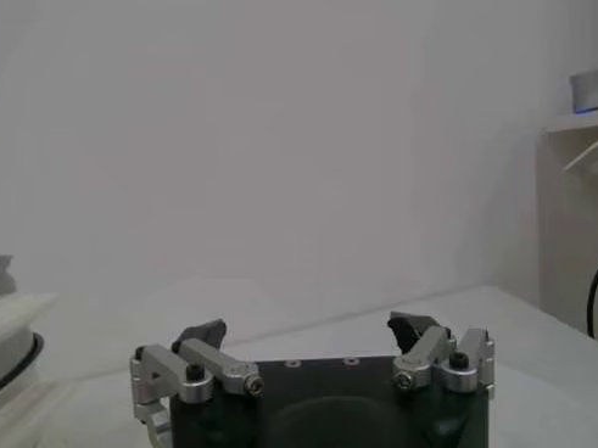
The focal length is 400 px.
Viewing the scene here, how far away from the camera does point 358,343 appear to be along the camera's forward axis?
50.3 cm

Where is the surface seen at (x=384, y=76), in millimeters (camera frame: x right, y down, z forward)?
(111, -193, 531)

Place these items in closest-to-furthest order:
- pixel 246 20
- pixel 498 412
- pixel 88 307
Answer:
pixel 498 412 → pixel 246 20 → pixel 88 307

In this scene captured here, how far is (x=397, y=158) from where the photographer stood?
0.553 meters

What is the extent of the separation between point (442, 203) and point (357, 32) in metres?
0.255

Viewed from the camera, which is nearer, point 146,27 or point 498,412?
point 498,412

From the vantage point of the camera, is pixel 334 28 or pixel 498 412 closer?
pixel 498 412

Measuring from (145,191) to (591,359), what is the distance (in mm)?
550

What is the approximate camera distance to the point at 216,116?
0.544m

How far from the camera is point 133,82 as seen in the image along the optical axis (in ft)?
1.759

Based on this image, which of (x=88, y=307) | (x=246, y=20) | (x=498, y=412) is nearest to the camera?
(x=498, y=412)

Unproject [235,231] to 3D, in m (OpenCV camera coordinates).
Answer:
(-0.091, 0.012, 0.576)

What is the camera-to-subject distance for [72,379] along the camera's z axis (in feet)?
1.962

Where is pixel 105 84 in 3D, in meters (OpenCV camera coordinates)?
(-0.264, -0.189, 0.538)

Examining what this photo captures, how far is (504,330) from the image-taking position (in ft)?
1.474

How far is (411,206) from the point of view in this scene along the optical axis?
565mm

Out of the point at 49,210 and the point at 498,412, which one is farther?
the point at 49,210

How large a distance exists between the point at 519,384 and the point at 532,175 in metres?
0.324

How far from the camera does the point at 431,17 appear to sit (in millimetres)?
518

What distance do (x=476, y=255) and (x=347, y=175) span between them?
218 mm

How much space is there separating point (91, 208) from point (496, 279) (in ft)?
1.941

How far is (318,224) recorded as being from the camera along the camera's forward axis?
0.573 metres

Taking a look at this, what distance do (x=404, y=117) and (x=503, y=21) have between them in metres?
0.168
